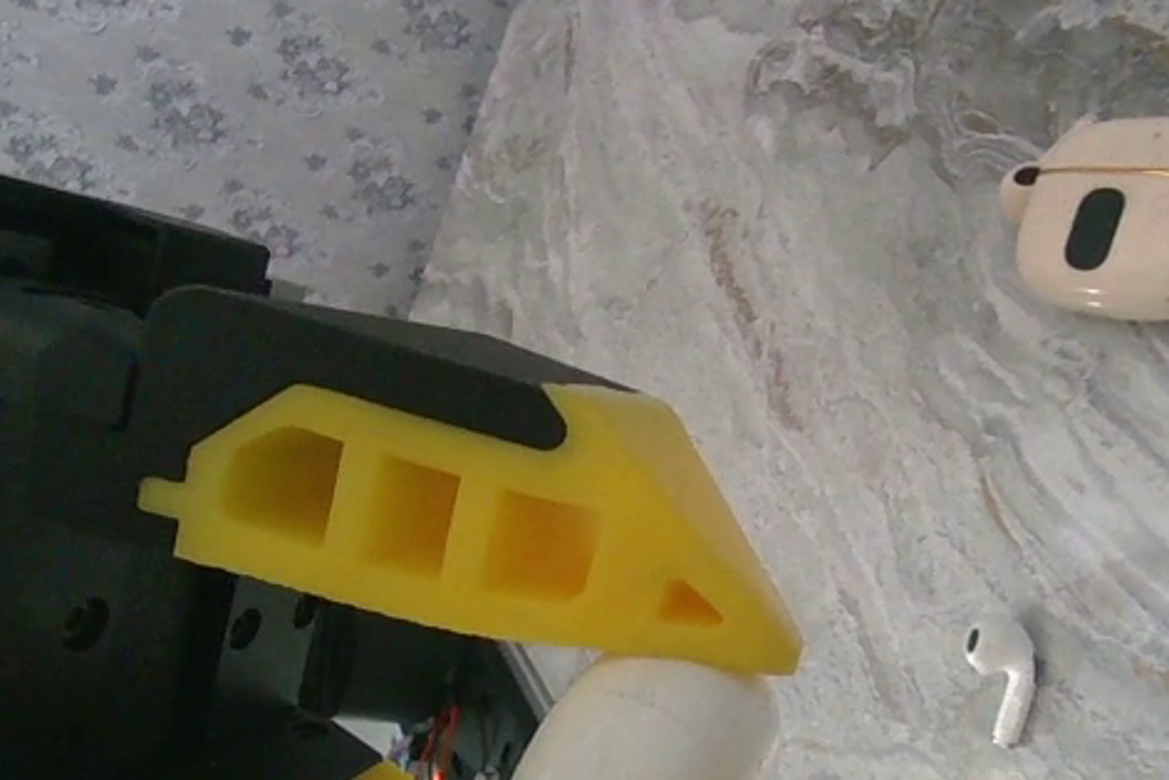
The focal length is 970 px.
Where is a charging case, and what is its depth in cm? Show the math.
Pixel: (1135, 216)
Opposite edges: (1134, 117), (1134, 320)
Apparent span = 320 - 117 = 203 px
Actual span ≈ 4.7 cm
Depth = focal length × actual span / apparent span = 970 × 4.7 / 203 = 22.5 cm
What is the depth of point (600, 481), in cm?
9.3
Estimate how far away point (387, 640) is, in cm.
46.8
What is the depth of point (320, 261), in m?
0.69
